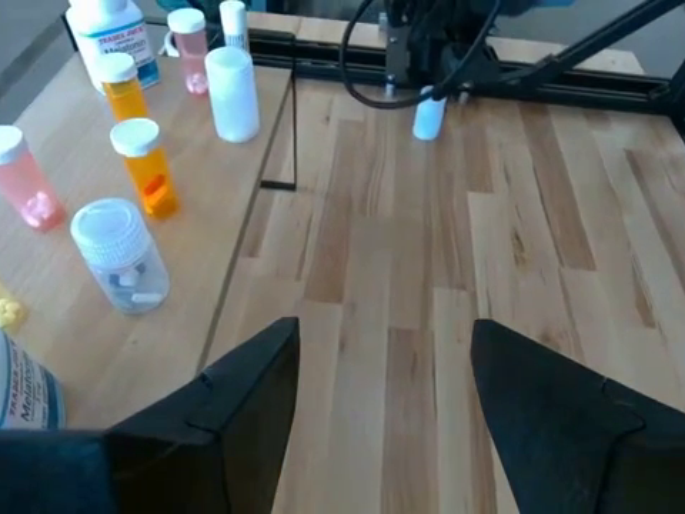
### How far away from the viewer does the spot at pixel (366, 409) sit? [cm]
38.6 centimeters

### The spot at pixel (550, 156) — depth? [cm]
60.0 centimeters

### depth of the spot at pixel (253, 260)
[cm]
47.6 centimeters

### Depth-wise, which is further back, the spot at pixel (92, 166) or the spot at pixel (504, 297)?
the spot at pixel (504, 297)

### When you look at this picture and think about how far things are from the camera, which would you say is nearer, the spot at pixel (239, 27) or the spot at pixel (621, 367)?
the spot at pixel (239, 27)

